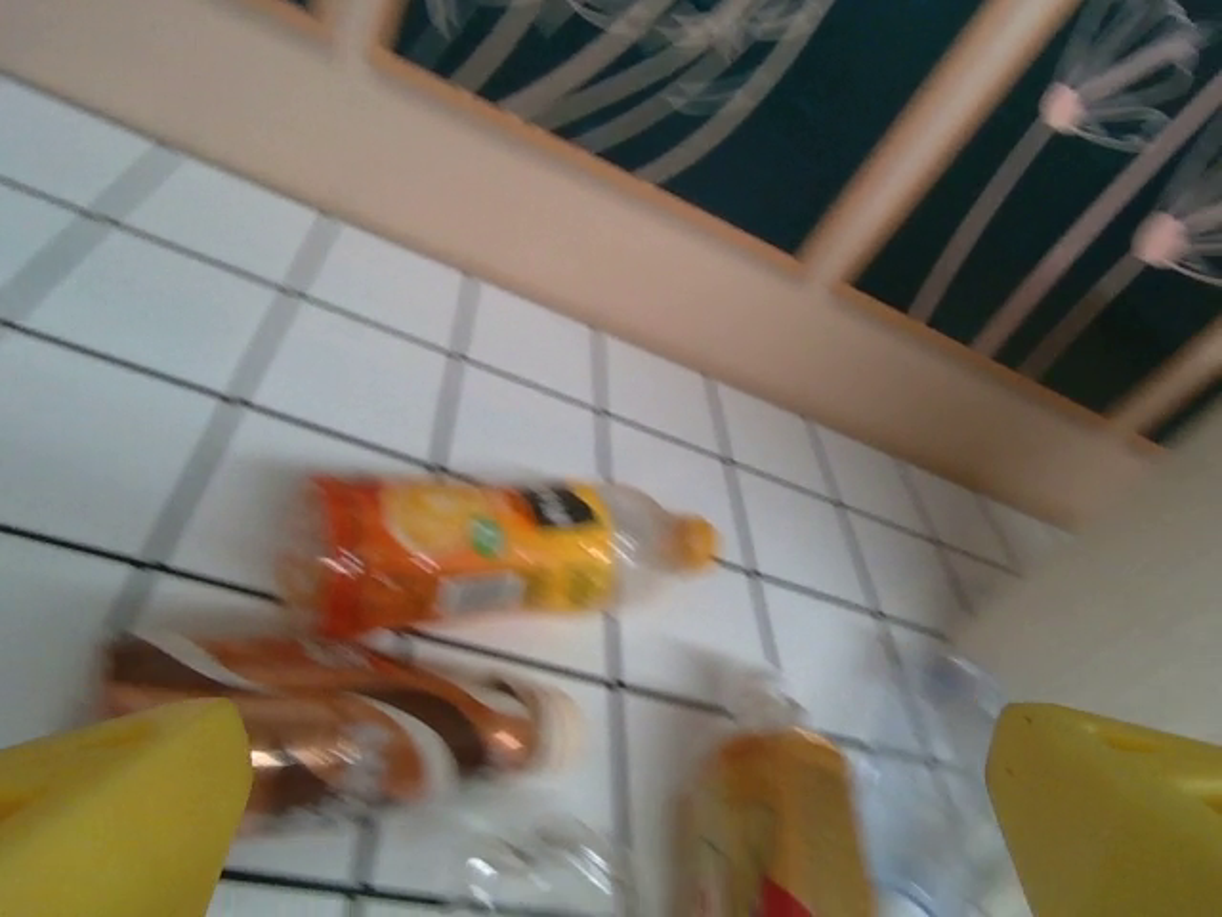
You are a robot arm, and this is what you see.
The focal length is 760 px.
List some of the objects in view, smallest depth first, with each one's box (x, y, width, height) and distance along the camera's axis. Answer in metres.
brown plastic bottle: [103, 634, 477, 193]; 0.216 m
orange juice bottle: [279, 476, 437, 162]; 0.262 m
yellow bottle: [672, 671, 204, 246]; 0.266 m
clear plastic bottle: [456, 793, 184, 124]; 0.279 m

